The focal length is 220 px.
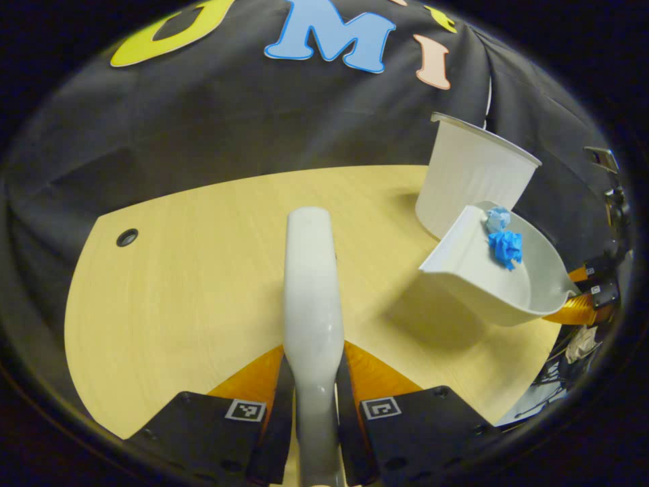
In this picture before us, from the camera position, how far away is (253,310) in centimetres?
25.2

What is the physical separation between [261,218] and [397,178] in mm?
427

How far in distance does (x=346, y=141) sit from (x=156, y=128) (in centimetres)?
48.1

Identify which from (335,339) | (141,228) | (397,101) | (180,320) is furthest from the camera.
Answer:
(397,101)

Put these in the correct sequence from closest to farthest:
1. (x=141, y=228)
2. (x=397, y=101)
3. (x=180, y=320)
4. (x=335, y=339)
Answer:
(x=335, y=339) < (x=180, y=320) < (x=141, y=228) < (x=397, y=101)

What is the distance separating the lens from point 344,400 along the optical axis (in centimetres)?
7.4

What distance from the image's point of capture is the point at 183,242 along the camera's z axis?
0.323 meters

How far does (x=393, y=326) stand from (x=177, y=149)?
1.831ft

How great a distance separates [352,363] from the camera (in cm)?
11.0

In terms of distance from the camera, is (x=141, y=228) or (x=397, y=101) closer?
(x=141, y=228)

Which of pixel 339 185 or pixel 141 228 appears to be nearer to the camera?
pixel 141 228

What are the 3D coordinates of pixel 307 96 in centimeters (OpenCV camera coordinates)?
(-3.2, -39.9, 40.4)

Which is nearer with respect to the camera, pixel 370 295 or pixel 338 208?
pixel 370 295

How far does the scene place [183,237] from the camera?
0.331 m

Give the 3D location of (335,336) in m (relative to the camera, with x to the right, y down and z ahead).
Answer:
(0.007, 0.061, 0.115)

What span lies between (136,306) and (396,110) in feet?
2.540

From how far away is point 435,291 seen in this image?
30.4 centimetres

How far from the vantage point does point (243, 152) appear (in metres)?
0.443

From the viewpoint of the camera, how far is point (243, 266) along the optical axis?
30.5 cm

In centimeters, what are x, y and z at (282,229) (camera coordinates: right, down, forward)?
(-7.5, -2.8, 37.7)

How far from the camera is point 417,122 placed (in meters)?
0.544

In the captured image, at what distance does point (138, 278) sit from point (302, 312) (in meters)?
0.314

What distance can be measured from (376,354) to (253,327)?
0.156 metres
